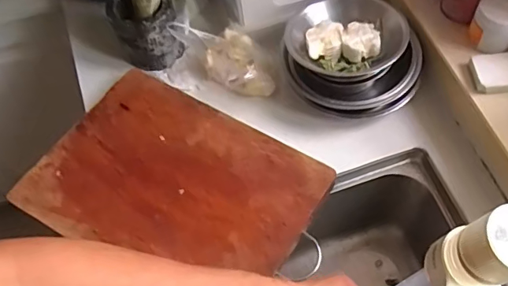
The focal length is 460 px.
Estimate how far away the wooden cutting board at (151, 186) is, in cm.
66.7
